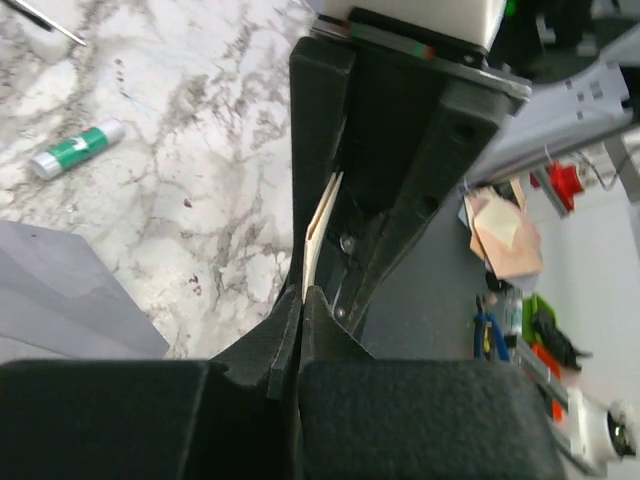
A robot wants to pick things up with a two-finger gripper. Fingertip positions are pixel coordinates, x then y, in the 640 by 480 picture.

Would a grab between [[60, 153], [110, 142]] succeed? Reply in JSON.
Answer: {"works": false, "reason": "too_narrow"}

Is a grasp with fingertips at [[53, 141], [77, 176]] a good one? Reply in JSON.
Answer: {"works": true}

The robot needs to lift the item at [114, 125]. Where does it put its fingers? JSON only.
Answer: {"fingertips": [[62, 130], [98, 169]]}

